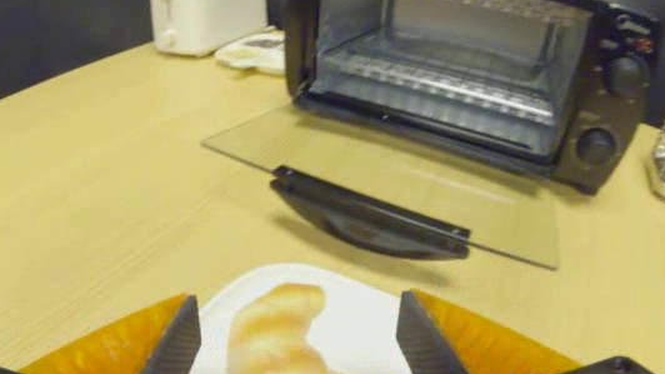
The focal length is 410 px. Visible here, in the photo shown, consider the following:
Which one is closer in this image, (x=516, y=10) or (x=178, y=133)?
(x=516, y=10)

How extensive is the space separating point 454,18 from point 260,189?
396mm

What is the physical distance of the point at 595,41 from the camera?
26.2 cm

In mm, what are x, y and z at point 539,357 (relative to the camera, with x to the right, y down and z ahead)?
(63, 59, 98)

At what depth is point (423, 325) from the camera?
0.128 metres

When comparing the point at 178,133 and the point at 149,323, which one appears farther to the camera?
the point at 178,133

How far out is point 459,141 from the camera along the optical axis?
0.383 m

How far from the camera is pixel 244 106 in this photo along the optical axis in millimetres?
459

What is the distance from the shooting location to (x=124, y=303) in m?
0.216

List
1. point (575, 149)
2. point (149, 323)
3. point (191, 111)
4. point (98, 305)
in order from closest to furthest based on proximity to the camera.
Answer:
point (149, 323), point (98, 305), point (575, 149), point (191, 111)

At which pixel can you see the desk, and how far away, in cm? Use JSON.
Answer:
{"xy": [53, 188], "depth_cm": 30.0}

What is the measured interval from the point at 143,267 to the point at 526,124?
38.3cm

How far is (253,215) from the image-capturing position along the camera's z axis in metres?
0.301

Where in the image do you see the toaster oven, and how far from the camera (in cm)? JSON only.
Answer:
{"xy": [478, 63], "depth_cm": 50.1}

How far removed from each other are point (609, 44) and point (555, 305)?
237 mm

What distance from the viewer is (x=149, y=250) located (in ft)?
0.842

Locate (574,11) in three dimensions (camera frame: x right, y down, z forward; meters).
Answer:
(0.212, -0.159, 0.264)

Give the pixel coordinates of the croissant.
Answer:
(296, 373)

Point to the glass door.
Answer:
(390,180)

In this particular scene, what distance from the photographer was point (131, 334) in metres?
0.112

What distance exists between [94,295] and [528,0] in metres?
0.420
